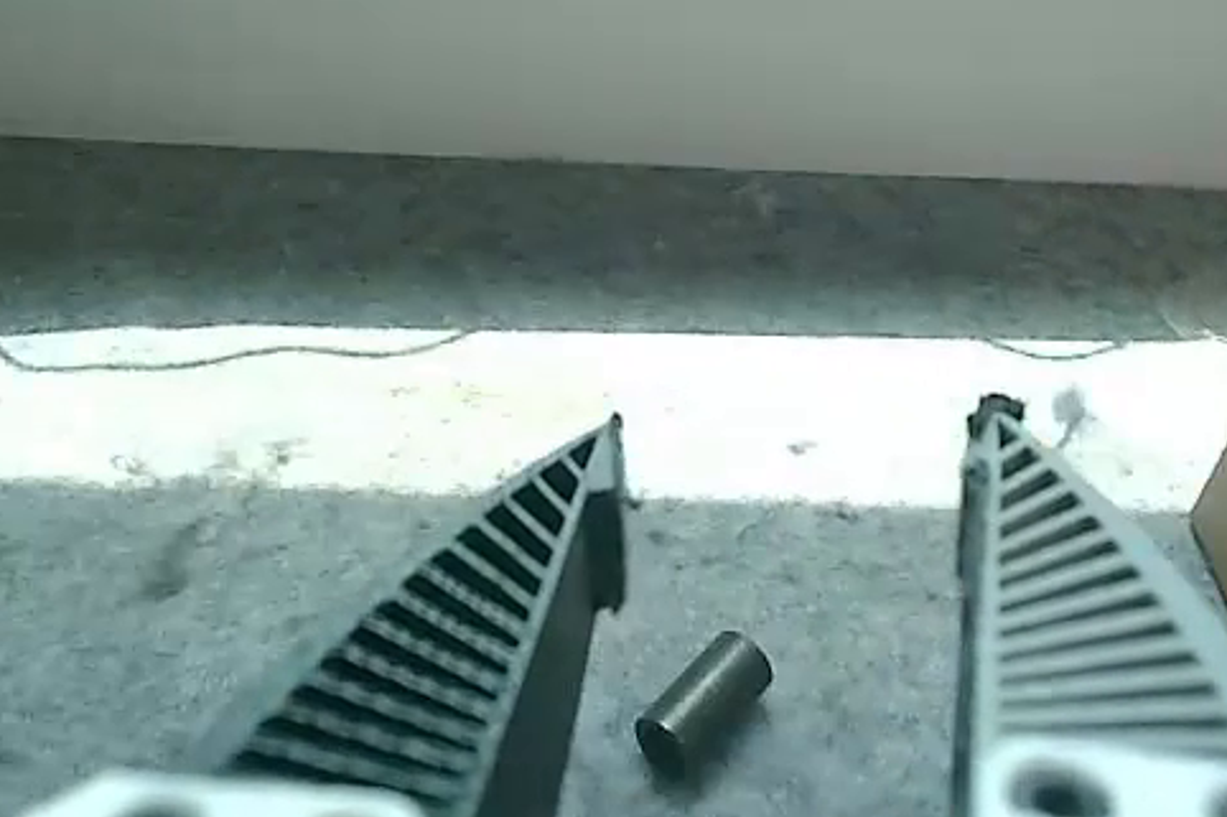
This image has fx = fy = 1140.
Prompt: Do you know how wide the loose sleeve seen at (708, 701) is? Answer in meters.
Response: 0.018 meters

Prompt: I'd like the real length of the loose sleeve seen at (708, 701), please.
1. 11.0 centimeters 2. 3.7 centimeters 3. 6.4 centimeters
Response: 2.

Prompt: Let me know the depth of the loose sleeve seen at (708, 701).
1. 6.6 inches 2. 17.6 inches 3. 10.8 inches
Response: 3.

